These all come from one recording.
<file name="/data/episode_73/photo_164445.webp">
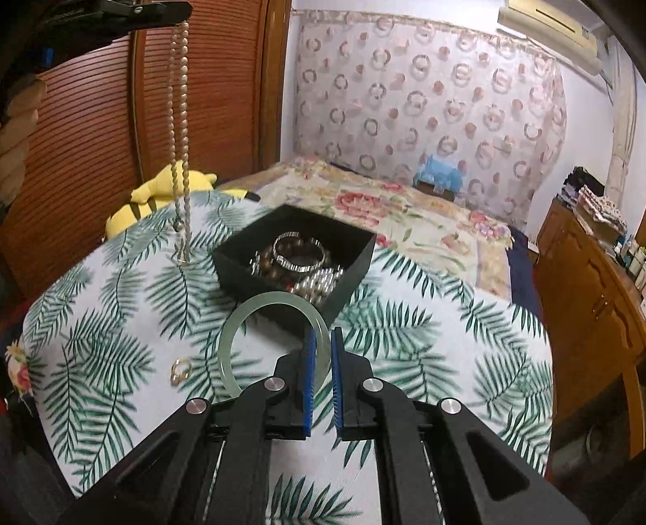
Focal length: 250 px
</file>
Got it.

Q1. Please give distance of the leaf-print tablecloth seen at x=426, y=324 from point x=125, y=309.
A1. roughly 0.349 metres

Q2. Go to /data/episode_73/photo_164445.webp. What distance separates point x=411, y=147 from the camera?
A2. roughly 1.780 metres

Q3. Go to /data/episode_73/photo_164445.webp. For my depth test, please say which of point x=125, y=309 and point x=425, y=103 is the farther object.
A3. point x=425, y=103

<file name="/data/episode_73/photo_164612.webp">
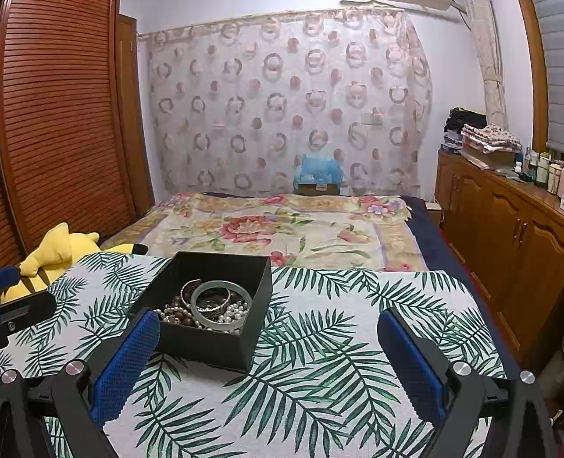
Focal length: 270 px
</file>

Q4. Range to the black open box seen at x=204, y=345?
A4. roughly 0.228 metres

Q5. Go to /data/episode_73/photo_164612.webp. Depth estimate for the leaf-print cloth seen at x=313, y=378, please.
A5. roughly 0.228 metres

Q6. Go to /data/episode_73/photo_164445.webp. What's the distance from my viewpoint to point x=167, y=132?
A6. roughly 0.791 metres

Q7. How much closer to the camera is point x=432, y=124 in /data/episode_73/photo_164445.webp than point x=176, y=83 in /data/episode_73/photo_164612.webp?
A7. 0.301 metres

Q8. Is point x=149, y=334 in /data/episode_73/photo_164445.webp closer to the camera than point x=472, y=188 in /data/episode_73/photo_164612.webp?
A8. yep

